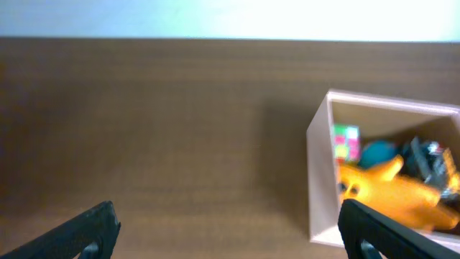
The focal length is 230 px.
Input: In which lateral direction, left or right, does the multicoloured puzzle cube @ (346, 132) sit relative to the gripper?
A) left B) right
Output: B)
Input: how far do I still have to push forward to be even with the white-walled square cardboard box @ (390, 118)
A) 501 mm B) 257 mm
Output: B)
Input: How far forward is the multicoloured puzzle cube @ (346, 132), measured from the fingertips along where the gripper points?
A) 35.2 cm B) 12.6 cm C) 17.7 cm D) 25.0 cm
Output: D)
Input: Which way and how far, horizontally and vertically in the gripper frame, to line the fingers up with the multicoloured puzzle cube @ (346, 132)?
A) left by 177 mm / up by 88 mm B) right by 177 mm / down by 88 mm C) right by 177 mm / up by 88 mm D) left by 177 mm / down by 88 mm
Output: B)
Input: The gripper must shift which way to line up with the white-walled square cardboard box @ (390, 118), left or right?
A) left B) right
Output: B)
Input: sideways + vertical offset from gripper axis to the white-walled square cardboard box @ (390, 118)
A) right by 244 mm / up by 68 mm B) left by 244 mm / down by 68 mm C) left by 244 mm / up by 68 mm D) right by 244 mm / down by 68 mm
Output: D)
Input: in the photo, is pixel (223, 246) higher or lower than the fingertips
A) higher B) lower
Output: B)
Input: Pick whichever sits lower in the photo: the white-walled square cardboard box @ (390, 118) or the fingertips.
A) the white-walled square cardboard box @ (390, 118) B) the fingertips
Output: B)
